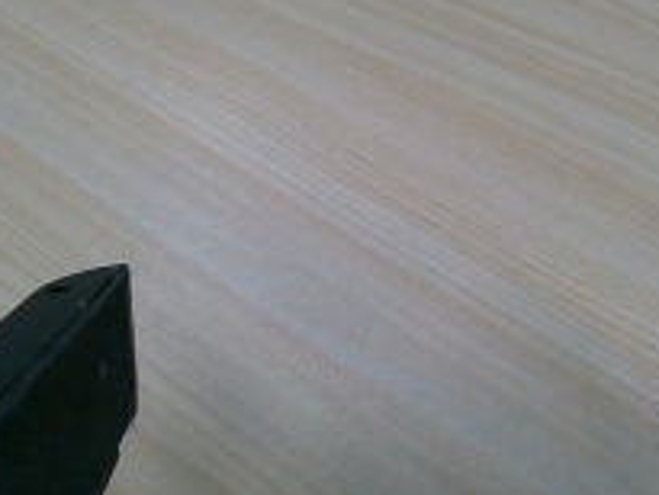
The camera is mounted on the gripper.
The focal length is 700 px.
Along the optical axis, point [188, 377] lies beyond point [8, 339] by 6.5 cm.
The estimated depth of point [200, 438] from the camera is 13.4 cm.
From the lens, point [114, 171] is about 16.9 cm away.
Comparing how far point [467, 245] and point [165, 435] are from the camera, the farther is point [467, 245].
